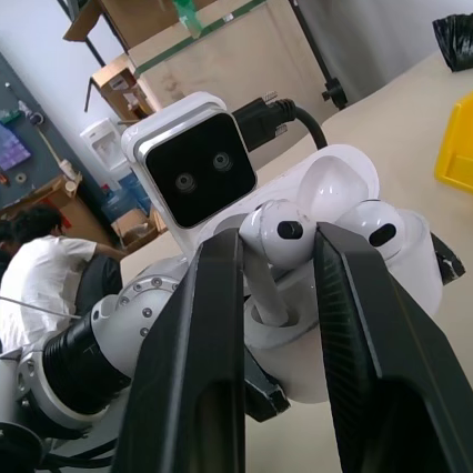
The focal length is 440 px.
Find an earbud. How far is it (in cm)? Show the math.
Location: (277, 229)
Opposite edges: (256, 210), (308, 260)
Span in the image = sqrt((308 - 256)^2 + (260 - 210)^2) = 72 px
True span: about 1.7 cm
Depth = focal length * true span / span in the image = 440 * 1.7 / 72 = 10.4 cm
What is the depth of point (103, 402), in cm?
26.8
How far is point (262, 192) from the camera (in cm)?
18.6
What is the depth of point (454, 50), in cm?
64.3
